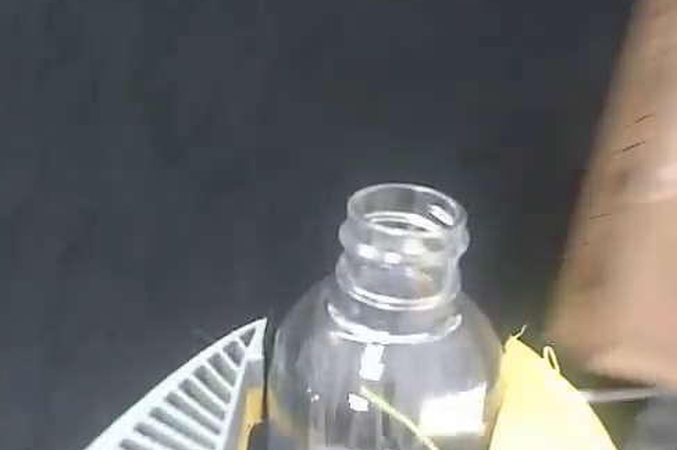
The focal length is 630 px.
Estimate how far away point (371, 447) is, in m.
0.107
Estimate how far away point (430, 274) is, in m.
0.104
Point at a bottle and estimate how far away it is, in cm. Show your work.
Pixel: (389, 327)
Edge pixels: (268, 387), (492, 387)
Apparent size = 492 - 268 = 224 px
Physical size ~ 4.1 cm
Depth = focal length * physical size / apparent size = 630 * 4.1 / 224 = 11.5 cm
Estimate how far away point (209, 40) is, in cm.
24.9
